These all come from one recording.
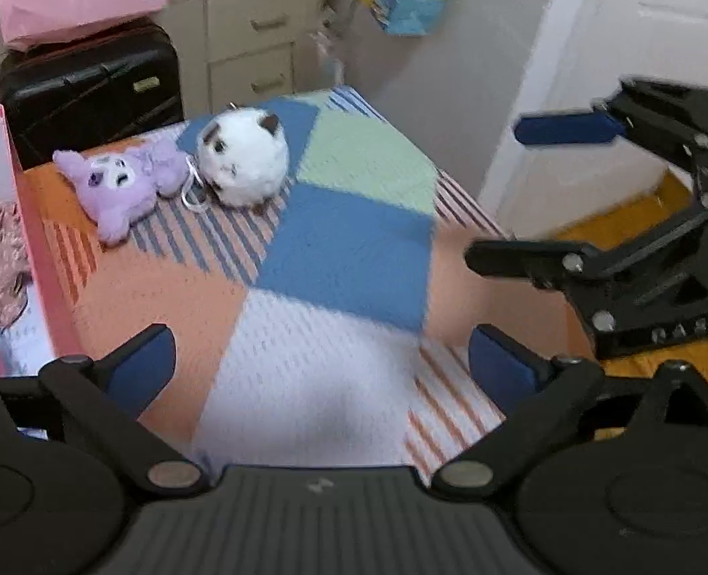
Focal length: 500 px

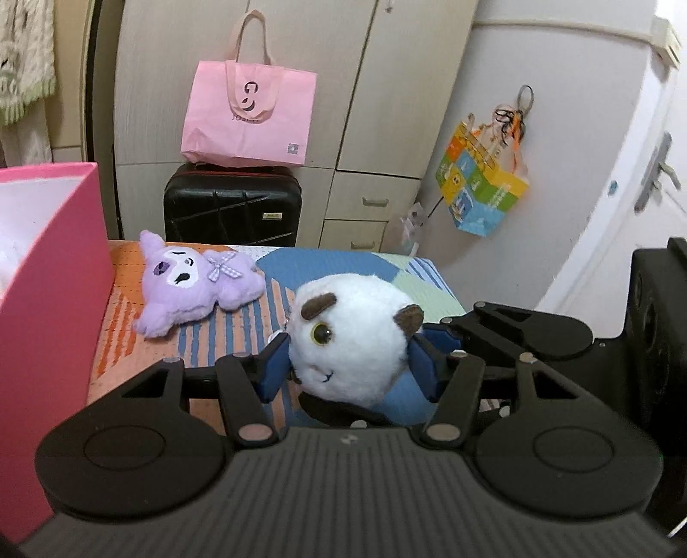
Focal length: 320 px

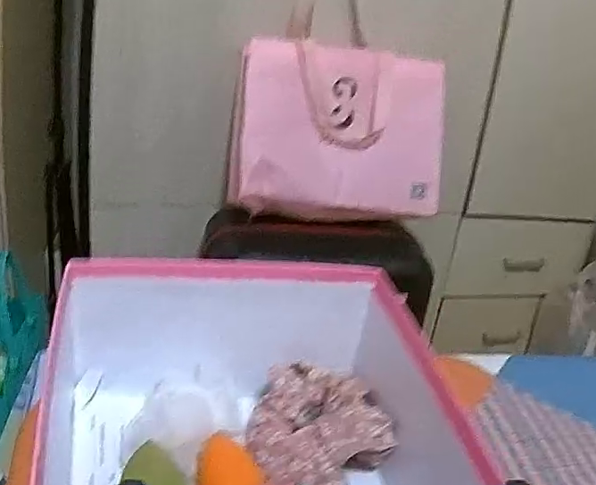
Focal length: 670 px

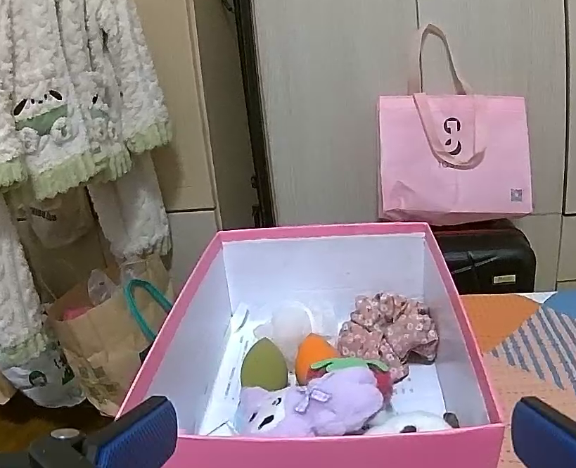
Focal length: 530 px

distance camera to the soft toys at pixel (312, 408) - 30.5 cm
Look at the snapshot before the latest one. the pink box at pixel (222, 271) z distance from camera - 41.0 cm
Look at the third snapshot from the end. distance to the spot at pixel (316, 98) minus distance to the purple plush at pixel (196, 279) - 59.8 cm
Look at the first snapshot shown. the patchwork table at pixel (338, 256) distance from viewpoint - 36.9 cm
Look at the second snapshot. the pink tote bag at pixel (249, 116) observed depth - 68.1 cm
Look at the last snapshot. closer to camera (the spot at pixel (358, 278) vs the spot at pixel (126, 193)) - the spot at pixel (358, 278)
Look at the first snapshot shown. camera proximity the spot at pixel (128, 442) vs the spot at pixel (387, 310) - the spot at pixel (128, 442)
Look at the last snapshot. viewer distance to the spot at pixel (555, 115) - 106.3 cm
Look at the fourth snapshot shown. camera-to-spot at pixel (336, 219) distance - 119.6 cm
